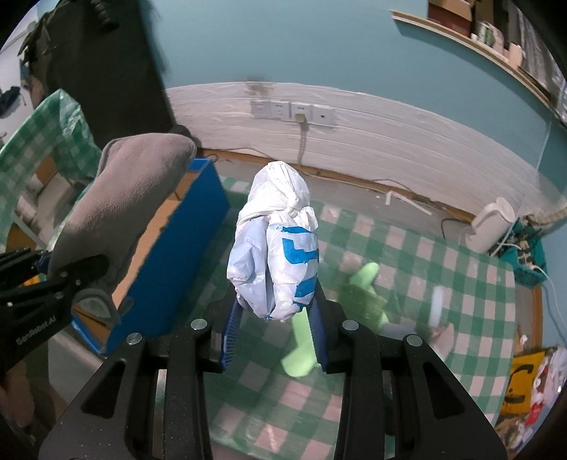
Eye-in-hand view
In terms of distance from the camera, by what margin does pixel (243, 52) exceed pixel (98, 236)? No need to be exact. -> Roughly 19 in farther from the camera.
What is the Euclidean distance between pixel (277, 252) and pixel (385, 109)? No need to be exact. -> About 29 in, straight-line.
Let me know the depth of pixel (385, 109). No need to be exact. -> Around 23 in.
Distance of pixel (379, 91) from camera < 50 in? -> Yes.
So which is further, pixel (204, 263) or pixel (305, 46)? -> Pixel (305, 46), it's more distant.
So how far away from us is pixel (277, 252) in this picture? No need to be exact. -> Close to 4 in.
